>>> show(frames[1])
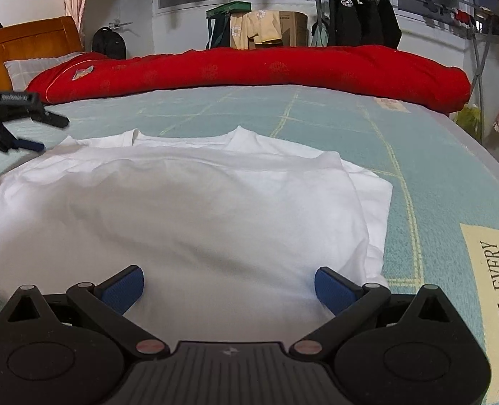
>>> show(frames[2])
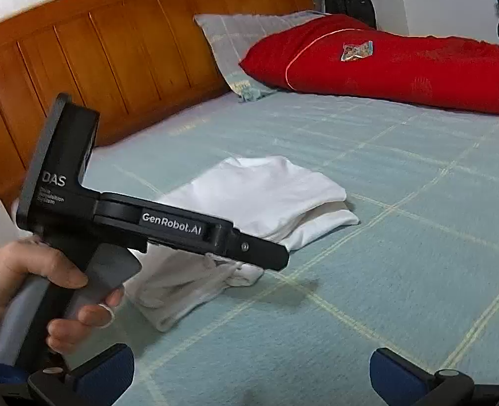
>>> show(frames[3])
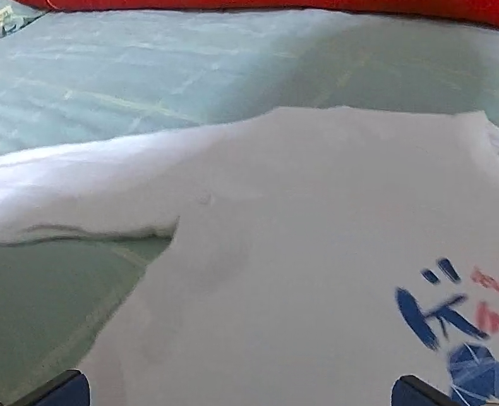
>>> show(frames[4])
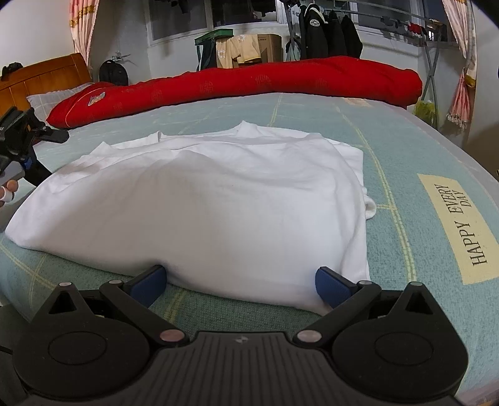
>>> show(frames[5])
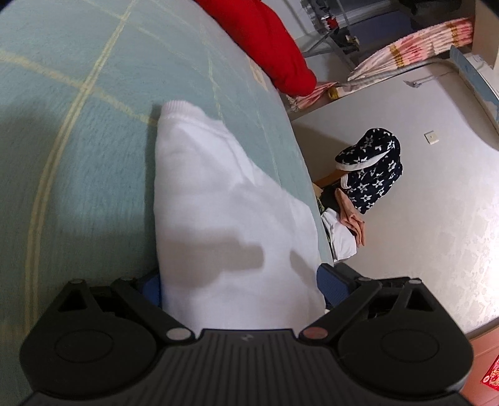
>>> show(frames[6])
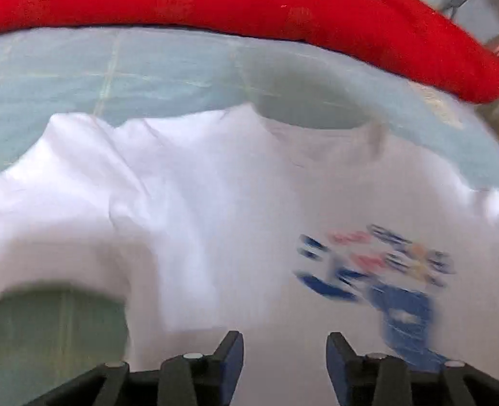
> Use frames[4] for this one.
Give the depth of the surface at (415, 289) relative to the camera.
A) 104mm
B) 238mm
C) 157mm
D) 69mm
D) 69mm
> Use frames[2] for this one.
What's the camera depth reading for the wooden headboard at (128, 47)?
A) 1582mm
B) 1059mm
B) 1059mm
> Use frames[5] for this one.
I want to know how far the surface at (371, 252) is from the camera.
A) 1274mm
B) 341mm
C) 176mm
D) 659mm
A) 1274mm
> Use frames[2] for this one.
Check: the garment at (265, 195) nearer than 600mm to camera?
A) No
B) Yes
B) Yes
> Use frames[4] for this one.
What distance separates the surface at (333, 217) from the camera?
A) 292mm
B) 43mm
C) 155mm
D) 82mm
C) 155mm
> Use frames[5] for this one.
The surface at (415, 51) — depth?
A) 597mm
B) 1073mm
B) 1073mm
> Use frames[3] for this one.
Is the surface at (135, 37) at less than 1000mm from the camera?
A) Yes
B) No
A) Yes
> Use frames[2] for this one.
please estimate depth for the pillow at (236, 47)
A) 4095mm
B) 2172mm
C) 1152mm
C) 1152mm
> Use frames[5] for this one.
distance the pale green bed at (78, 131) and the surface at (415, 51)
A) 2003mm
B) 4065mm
A) 2003mm
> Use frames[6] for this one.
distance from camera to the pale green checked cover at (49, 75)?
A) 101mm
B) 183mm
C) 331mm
C) 331mm
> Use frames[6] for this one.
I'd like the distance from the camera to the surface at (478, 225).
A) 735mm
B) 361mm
B) 361mm
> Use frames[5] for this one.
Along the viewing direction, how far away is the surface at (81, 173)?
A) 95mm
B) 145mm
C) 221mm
A) 95mm
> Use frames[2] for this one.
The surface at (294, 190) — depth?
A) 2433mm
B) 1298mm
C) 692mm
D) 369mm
D) 369mm
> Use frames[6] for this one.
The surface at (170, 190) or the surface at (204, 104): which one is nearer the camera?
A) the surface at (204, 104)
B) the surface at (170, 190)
B) the surface at (170, 190)
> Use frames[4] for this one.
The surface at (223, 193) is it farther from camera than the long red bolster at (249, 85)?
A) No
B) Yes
A) No
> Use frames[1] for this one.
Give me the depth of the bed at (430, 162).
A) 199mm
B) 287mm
B) 287mm
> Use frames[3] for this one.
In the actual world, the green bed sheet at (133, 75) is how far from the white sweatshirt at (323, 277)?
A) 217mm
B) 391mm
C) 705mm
B) 391mm
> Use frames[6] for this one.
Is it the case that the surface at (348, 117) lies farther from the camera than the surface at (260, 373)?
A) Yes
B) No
A) Yes
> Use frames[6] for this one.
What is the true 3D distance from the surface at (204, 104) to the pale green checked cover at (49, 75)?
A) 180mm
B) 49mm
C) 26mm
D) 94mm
A) 180mm
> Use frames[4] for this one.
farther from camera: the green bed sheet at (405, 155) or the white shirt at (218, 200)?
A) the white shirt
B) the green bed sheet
B) the green bed sheet
